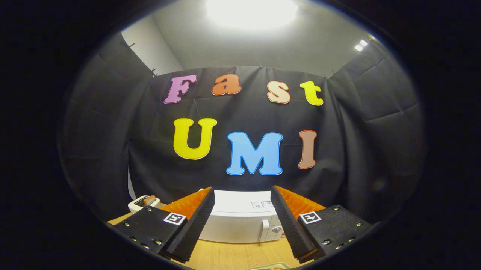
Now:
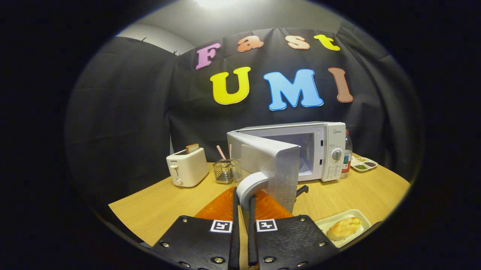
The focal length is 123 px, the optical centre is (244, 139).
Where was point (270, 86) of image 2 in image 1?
[232, 148]
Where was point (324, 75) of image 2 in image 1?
[292, 140]
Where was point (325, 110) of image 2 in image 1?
[282, 177]
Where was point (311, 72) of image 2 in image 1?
[279, 137]
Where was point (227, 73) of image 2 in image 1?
[191, 121]
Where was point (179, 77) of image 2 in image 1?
[146, 106]
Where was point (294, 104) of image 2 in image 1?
[252, 171]
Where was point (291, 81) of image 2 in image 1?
[255, 147]
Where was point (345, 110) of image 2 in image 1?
[303, 174]
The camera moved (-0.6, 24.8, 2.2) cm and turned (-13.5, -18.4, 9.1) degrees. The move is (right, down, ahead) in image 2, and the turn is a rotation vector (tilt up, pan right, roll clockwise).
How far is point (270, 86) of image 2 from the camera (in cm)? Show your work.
Match in image 1: (232, 148)
Lens distortion: too large to triangulate
Estimated depth ~ 67.0 cm
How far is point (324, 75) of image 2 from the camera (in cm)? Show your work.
Match in image 1: (292, 140)
Lens distortion: too large to triangulate
Estimated depth ~ 54.9 cm
